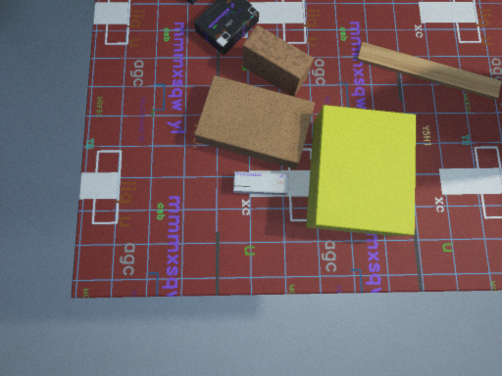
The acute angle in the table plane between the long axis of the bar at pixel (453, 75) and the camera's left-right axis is 17°.
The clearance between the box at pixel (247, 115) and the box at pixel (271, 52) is 0.01 metres.
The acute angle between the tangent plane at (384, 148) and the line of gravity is 90°.
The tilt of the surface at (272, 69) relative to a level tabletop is 89°.
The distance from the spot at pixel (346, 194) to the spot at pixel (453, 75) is 0.19 metres.
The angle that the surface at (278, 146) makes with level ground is 0°.
